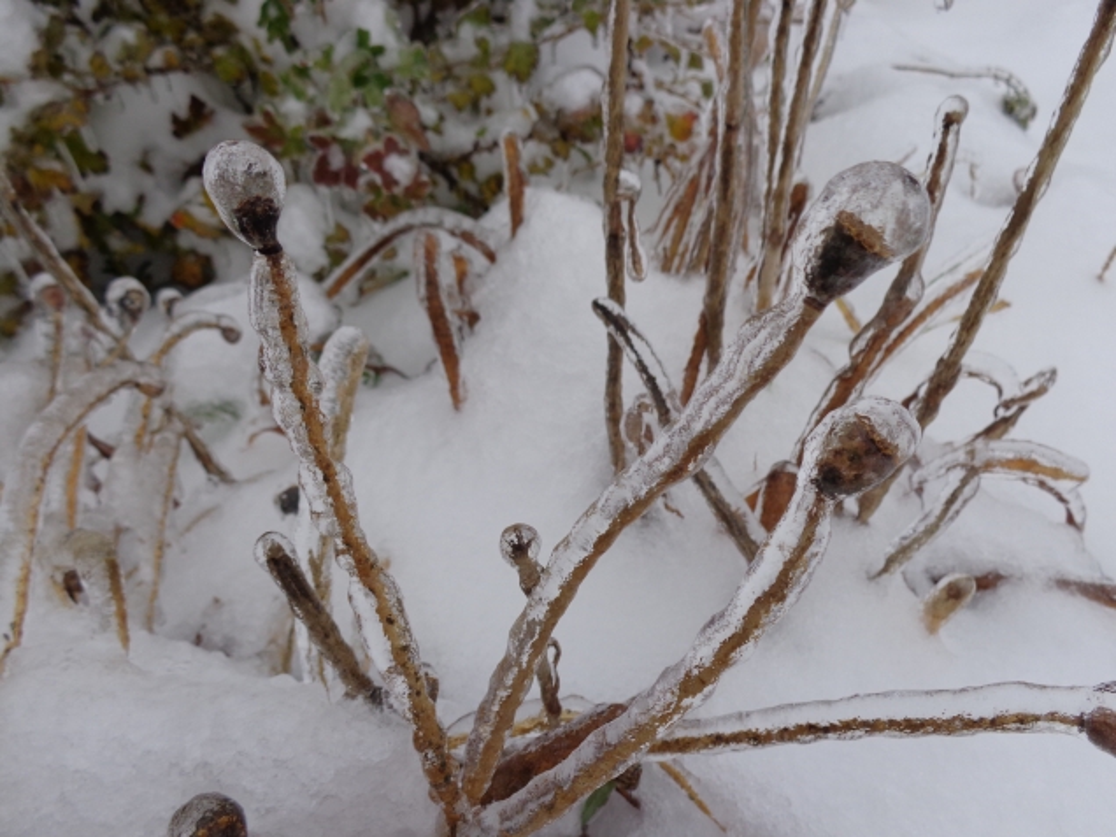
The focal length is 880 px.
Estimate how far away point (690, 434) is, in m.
0.192
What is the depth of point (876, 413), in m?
0.174
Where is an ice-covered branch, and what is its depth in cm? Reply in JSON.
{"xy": [309, 437], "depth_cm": 20.0}
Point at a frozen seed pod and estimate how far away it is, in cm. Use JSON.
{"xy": [858, 228], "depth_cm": 15.9}
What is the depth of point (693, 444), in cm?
19.1
